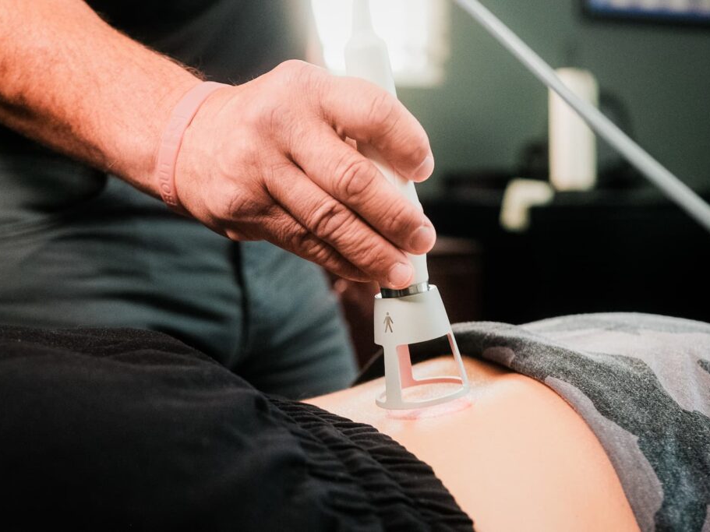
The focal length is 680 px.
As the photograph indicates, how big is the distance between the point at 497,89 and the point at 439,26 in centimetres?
50

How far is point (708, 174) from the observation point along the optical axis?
4.42 meters

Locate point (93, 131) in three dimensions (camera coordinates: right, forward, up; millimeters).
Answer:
(-237, 617, 122)

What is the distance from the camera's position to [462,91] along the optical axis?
12.4 feet

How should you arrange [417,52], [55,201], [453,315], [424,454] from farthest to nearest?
[417,52] → [453,315] → [55,201] → [424,454]

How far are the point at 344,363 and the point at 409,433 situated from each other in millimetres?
617

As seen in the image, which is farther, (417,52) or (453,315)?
(417,52)

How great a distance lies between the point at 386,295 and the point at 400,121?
128mm

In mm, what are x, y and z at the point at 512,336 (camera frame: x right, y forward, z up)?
(128, 551, -57)

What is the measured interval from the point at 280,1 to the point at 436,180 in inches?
111

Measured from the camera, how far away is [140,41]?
34.8 inches

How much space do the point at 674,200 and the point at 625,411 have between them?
0.55ft

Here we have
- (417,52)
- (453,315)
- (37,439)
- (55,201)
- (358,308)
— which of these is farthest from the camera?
(417,52)

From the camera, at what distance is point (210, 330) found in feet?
2.91

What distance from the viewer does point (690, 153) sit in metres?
4.37

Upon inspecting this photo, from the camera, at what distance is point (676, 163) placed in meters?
4.34

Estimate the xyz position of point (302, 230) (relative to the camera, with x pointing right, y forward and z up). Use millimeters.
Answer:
(-40, 519, 27)

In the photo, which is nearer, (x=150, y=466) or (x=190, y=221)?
(x=150, y=466)

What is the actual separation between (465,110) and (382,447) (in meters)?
3.57

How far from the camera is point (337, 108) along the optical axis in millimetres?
463

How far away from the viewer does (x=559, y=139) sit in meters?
3.11

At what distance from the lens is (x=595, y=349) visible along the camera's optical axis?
21.6 inches

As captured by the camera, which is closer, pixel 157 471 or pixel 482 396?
pixel 157 471
